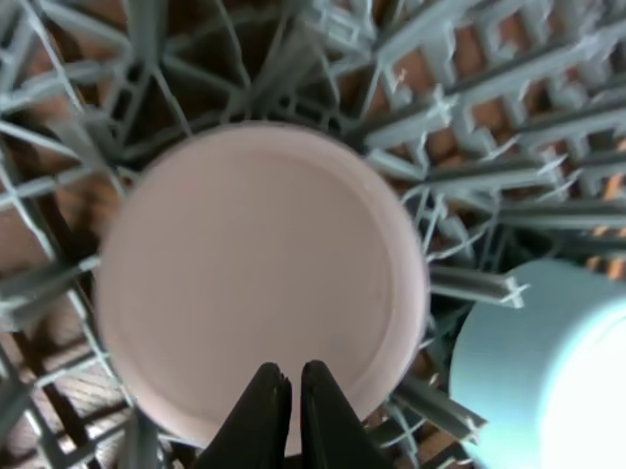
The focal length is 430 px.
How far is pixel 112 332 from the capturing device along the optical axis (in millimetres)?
130

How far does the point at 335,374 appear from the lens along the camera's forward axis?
13.7 cm

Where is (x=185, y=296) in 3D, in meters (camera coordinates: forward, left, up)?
(0.131, 0.040, -0.020)

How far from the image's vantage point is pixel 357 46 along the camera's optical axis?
0.221m

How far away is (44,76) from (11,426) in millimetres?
143

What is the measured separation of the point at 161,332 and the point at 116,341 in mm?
14

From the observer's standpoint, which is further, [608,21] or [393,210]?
[608,21]

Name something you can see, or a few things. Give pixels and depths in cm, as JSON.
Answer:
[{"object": "white bowl", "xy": [258, 272], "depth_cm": 13.4}]

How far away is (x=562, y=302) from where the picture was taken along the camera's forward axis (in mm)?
187

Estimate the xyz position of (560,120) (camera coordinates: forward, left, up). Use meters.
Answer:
(0.245, -0.139, 0.064)

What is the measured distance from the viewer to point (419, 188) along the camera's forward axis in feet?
0.775

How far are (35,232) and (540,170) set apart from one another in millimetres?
207

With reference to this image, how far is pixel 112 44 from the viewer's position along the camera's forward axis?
0.605 feet

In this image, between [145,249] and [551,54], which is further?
[551,54]

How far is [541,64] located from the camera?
0.649 ft

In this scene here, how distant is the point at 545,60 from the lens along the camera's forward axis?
196 millimetres

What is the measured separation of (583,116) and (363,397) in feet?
0.655

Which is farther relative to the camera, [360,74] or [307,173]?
[360,74]
